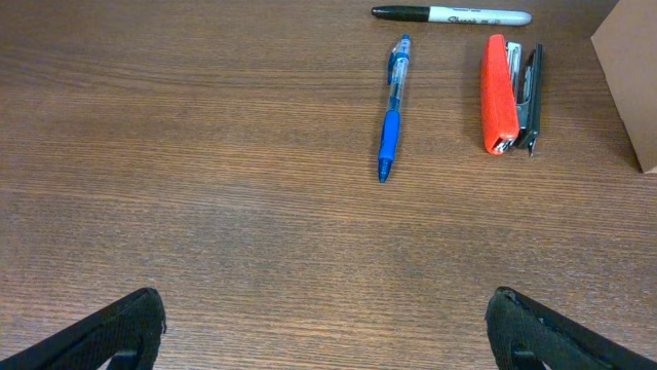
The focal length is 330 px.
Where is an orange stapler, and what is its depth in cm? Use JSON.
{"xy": [509, 103], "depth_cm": 22.6}
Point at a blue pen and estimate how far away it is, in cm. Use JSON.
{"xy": [397, 62], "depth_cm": 26.7}
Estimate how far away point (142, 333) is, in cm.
8.5
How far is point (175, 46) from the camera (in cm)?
30.4
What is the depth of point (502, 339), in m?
0.09
